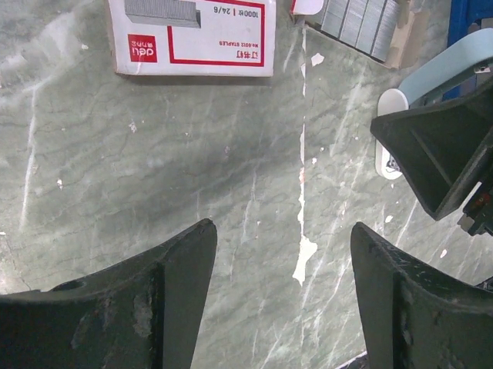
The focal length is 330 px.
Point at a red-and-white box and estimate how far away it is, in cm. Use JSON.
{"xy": [177, 38], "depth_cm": 13.5}
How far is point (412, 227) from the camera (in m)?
0.292
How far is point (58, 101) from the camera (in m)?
0.133
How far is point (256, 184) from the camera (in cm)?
19.5
